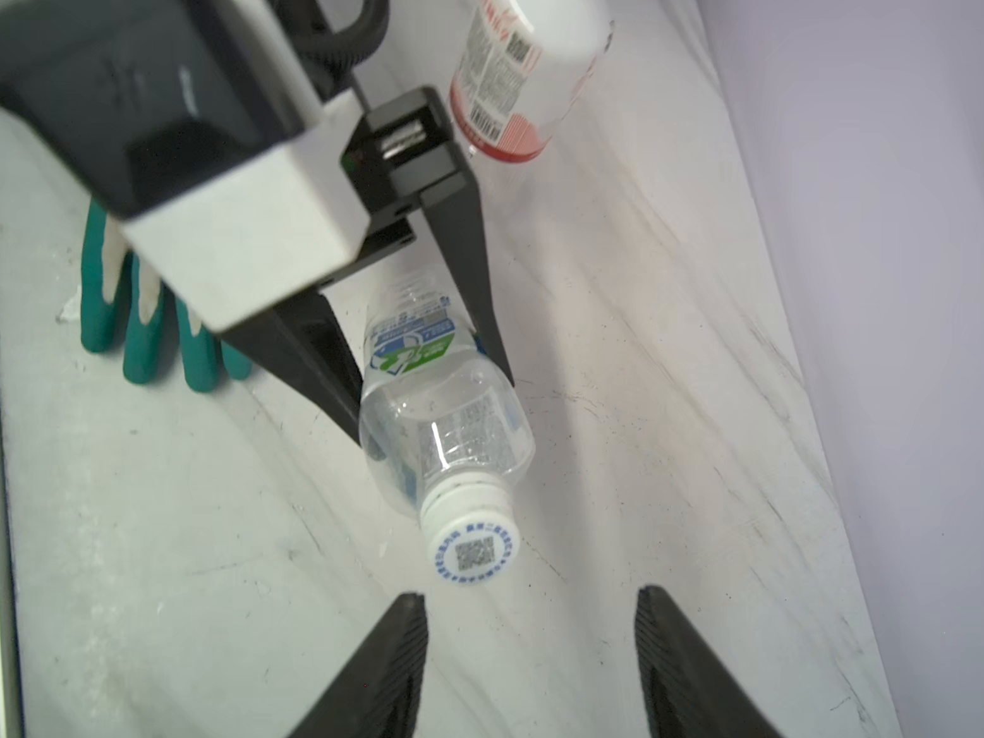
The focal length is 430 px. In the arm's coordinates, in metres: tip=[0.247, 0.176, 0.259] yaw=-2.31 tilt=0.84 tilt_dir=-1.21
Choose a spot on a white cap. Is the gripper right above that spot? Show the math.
White cap: pixel (474, 548)
Where the gripper would land: (474, 581)
Gap right in the picture ≈ -0.003 m
Gap up in the picture ≈ 0.009 m
Picture right, in the arm's axes = (cos(yaw), sin(yaw)) = (cos(-2.31), sin(-2.31)) = (-0.674, -0.739)
Picture up, in the arm's axes = (-sin(yaw), cos(yaw)) = (0.739, -0.674)
Move = gap right · picture right + gap up · picture up = -0.003 · (-0.674, -0.739) + 0.009 · (0.739, -0.674) = (0.009, -0.004) m
New position = tip + move = (0.247, 0.176) + (0.009, -0.004) = (0.256, 0.172) m
Length of the move = √(0.009² + (-0.004)²) = 0.010 m
Lined up (within 0.02 m)? 0.010 < 0.02, so yes
